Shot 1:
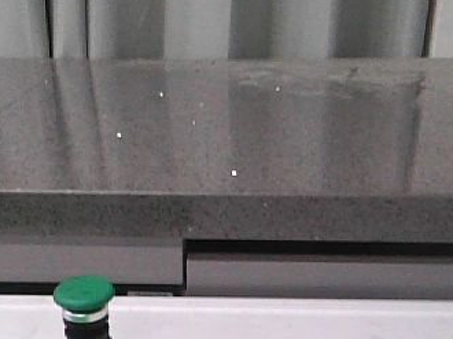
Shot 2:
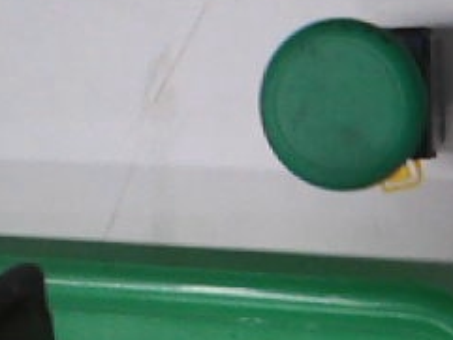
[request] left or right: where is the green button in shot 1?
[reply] Left.
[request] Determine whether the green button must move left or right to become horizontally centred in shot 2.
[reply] Left.
